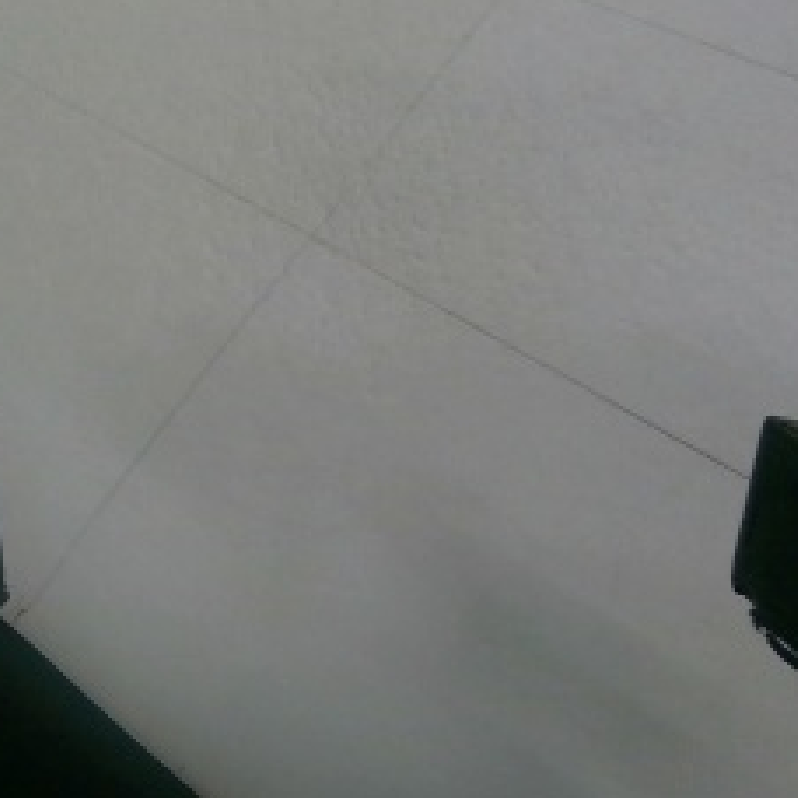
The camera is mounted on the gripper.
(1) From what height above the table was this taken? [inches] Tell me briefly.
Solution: The lens's height over the table is 6.1 inches.
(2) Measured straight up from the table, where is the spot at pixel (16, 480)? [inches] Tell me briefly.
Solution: The spot at pixel (16, 480) is 0.0 inches above the table.
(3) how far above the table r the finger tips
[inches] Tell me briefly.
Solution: The tool tip's height over the table is 1.9 inches.
